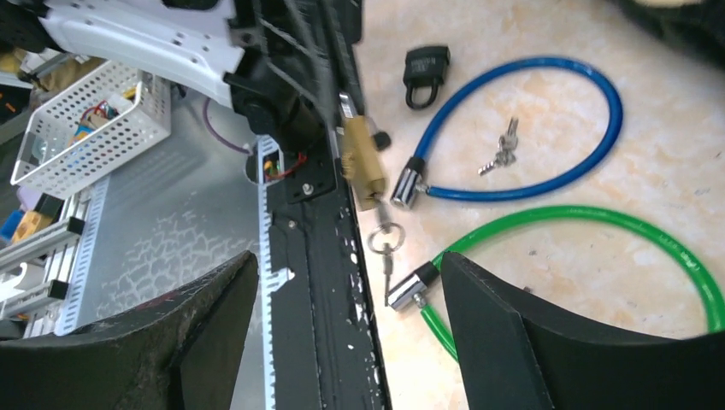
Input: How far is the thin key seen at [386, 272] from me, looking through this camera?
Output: 39.6 cm.
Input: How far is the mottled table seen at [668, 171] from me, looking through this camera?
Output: 32.8 cm.
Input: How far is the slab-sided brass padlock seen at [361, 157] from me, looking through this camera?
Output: 15.1 cm.
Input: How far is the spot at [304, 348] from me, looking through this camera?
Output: 39.0 cm.
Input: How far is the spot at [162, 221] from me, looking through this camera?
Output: 57.7 cm.
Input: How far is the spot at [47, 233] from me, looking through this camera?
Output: 64.9 cm.
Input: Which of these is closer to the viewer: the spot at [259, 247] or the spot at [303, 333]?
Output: The spot at [303, 333].
